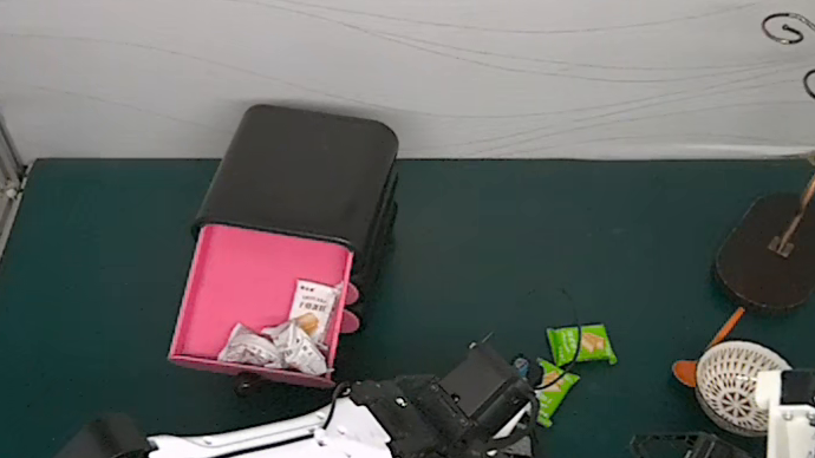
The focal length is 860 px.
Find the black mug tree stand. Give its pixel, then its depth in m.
(781, 254), 1.123 m
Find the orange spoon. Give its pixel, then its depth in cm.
(685, 372), 100.6 cm
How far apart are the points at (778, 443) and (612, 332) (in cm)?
39.3
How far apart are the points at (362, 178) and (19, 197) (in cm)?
54.2
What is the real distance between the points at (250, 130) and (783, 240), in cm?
69.3
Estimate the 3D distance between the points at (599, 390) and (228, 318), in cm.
43.9
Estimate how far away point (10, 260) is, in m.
1.14
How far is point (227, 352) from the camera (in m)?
0.91
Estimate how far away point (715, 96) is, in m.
1.22
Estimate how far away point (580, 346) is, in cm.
102.6
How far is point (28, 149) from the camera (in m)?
1.25
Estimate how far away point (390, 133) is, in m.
1.04
